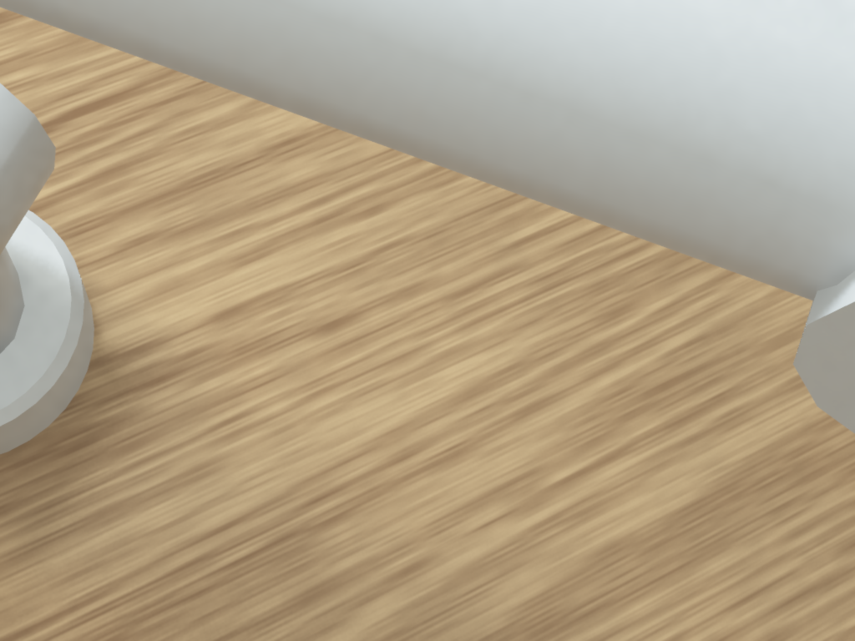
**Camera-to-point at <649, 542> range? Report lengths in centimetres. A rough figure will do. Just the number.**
48

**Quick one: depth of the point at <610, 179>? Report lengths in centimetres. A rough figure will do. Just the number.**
22

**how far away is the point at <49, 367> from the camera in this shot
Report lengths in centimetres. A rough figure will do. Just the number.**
45

